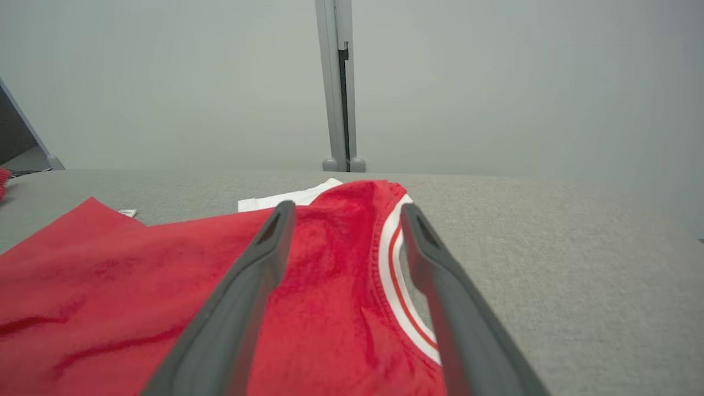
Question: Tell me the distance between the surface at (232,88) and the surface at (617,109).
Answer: approximately 32.4 inches

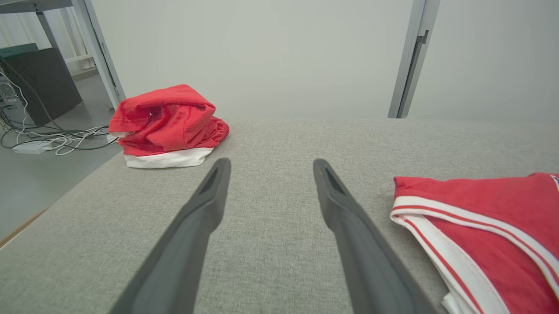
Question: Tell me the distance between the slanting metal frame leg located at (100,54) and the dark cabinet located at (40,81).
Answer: approximately 42.6 inches

